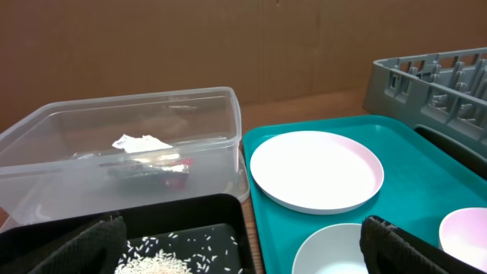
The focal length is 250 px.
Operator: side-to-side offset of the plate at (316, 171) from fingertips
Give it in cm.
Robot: Close to 10.9 centimetres to the right.
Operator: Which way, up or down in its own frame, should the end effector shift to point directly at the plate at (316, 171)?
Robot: Move down.
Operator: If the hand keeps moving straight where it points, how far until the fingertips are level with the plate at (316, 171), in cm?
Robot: 24.1 centimetres from the fingertips.
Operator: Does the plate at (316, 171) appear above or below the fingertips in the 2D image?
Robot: The plate at (316, 171) appears above the fingertips in the 2D image.
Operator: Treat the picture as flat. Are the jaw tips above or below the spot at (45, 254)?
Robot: The jaw tips appear above the spot at (45, 254) in the picture.
